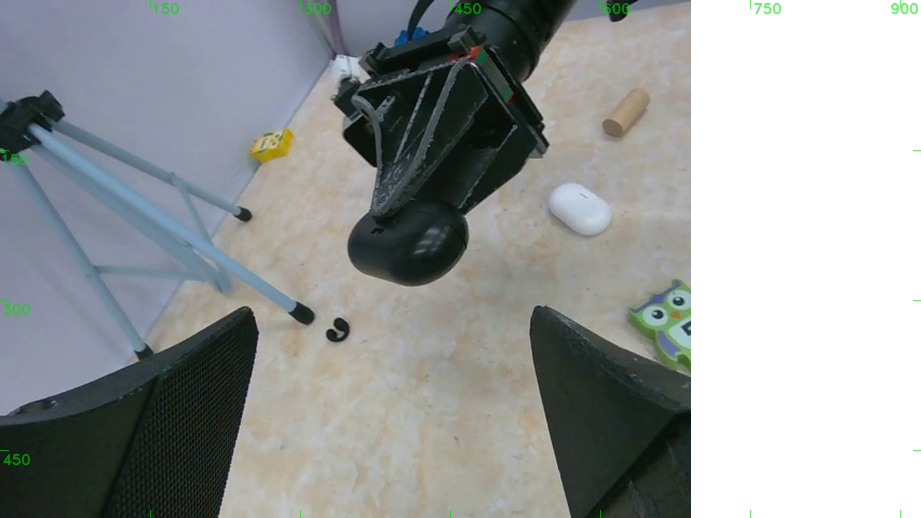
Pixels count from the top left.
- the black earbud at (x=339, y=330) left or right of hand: left
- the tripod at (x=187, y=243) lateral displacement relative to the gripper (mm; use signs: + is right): -205
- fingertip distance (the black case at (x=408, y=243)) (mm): 40
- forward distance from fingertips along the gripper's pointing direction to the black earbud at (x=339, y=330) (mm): 186
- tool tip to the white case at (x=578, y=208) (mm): 349
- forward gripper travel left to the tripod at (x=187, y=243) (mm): 227
